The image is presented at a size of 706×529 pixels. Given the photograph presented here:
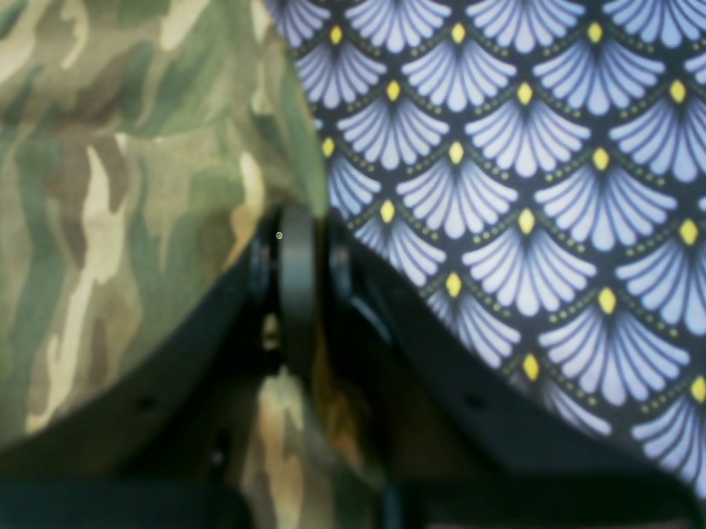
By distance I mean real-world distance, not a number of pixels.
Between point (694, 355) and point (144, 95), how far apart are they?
6.63 inches

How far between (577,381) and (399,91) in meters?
0.095

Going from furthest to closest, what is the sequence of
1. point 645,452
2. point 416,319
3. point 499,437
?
point 645,452
point 416,319
point 499,437

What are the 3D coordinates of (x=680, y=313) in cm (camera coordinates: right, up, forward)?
(8.2, -1.2, 10.9)

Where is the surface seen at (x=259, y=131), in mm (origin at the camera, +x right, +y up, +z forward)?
(-28, 40, 118)

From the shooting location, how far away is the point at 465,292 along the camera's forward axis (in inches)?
4.50

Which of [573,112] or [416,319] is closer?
[416,319]

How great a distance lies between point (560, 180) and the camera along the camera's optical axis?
117 millimetres

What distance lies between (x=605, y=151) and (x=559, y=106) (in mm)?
18

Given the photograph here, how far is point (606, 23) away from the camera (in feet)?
0.406

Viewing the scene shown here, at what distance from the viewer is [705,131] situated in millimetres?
116

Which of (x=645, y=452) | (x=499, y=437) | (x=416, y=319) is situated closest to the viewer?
(x=499, y=437)

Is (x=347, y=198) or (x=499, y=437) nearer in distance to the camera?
(x=499, y=437)

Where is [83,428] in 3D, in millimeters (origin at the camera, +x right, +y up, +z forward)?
(-36, -22, 50)

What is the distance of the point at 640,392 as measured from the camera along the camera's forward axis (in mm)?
106

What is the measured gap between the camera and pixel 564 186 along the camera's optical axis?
0.117 m

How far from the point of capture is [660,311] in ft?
0.358

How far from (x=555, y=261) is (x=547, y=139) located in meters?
0.035

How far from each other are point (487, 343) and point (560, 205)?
0.141 feet

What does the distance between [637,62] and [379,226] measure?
86 mm

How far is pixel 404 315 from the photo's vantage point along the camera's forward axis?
7.8 cm

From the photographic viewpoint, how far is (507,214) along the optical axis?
0.117 metres

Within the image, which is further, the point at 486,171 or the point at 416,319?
the point at 486,171
